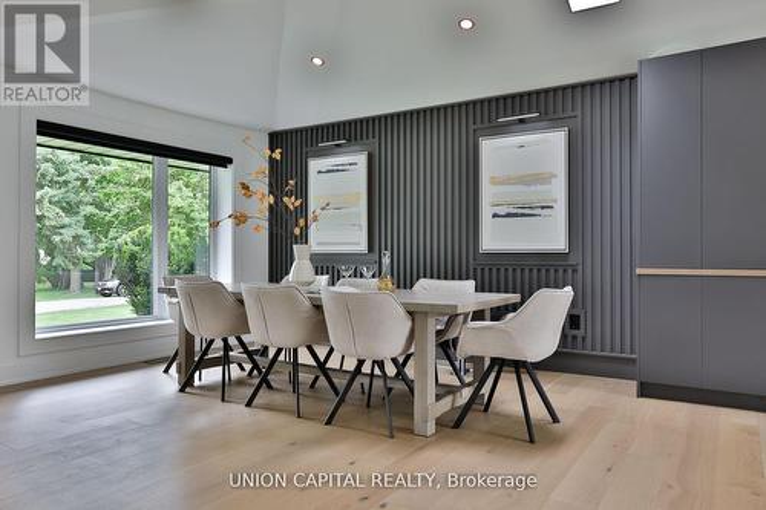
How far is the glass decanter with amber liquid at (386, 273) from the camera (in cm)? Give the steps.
Edge pixels: (386, 250), (386, 291)
Actual size ≈ 27.8 cm
Apparent size = 291 − 250 = 41 px
Focal length ≈ 540 px
Depth = focal length × actual size / apparent size = 540 × 27.8 / 41 = 366.1 cm
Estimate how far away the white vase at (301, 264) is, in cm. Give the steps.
Edge pixels: (306, 244), (300, 285)
Actual size ≈ 31.3 cm
Apparent size = √((306 − 300)² + (285 − 244)²) = 41 px
Depth = focal length × actual size / apparent size = 540 × 31.3 / 41 = 412.2 cm
